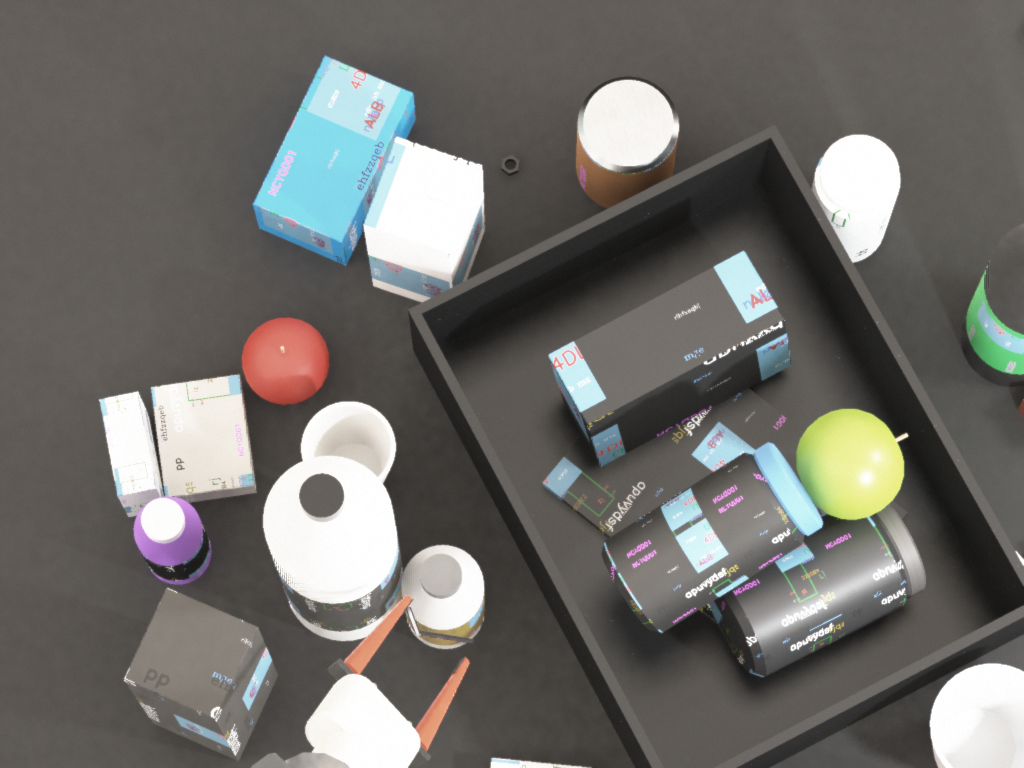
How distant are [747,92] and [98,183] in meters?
0.499

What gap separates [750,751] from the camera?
258.7 cm

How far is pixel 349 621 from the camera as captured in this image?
8.701ft

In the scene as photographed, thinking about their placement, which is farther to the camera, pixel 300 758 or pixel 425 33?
pixel 425 33

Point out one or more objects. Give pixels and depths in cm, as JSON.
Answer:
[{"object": "cup", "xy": [351, 437], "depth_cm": 274.9}, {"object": "box", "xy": [424, 221], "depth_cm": 262.9}]

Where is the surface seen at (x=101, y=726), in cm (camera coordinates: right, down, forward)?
(-30.1, 25.1, 271.5)

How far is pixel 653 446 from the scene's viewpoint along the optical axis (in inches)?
108.23

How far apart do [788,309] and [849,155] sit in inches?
6.43

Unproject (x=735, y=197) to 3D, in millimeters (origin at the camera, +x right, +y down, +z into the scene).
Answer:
(169, -141, 2804)

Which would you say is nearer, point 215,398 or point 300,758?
point 300,758

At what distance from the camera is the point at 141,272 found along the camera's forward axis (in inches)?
110.07

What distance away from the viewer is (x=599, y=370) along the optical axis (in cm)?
266.7

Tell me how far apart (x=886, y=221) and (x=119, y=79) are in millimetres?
596

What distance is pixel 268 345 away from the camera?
2.722 m

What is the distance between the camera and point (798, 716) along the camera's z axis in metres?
2.711

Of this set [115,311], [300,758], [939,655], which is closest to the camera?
[300,758]

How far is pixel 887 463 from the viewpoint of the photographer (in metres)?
2.606

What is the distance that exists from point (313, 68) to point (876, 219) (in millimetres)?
458
